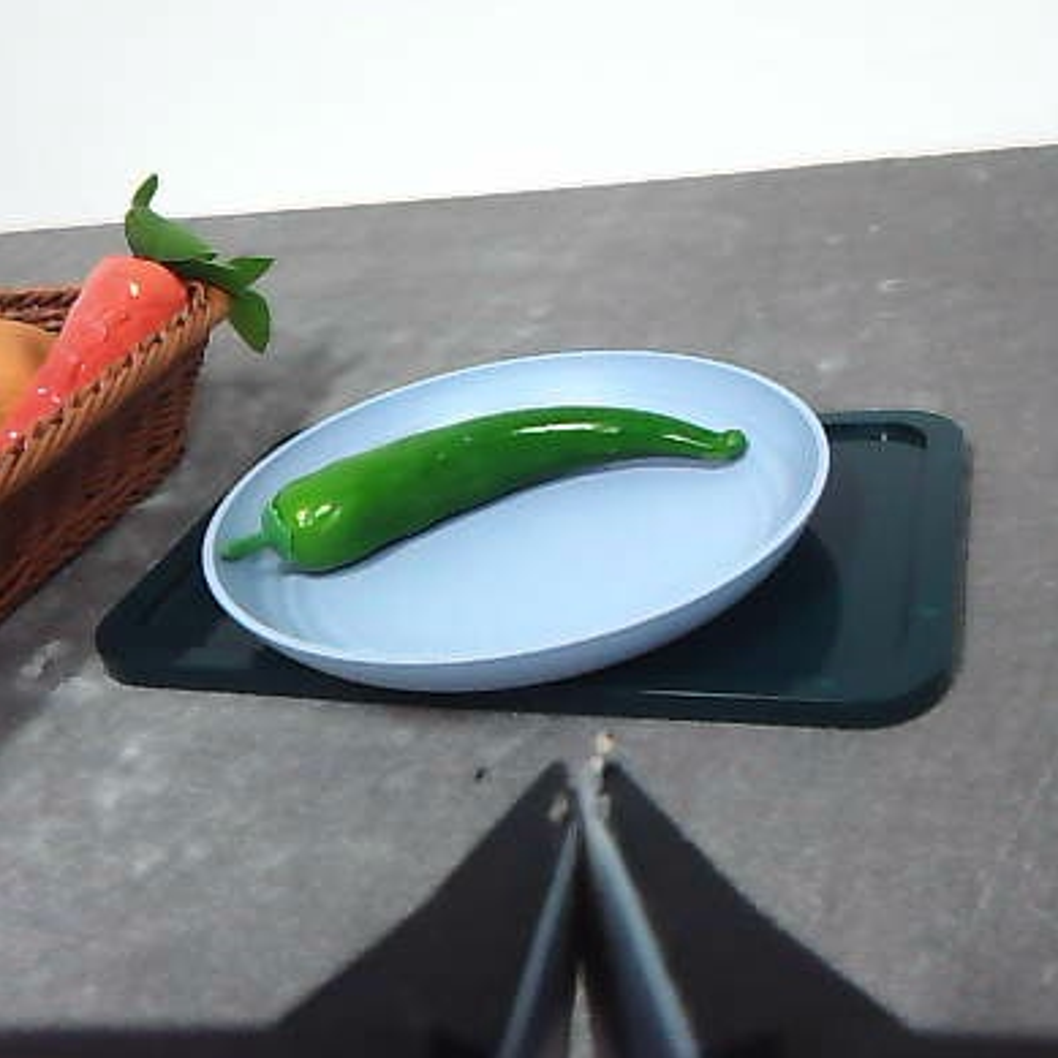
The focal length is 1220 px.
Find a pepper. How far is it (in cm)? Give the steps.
Location: (485, 471)
Endpoints: (221, 545), (679, 417)
Size in the image = √((679 − 221)² + (545 − 417)²) = 476 px
Physical size ≈ 16.1 cm
Depth = focal length × physical size ÷ size in the image = 1220 × 16.1 ÷ 476 = 41.3 cm
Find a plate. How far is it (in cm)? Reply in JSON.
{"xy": [561, 591], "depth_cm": 37.8}
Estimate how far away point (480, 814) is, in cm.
31.1
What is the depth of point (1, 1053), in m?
0.056
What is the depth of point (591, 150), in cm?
74.9
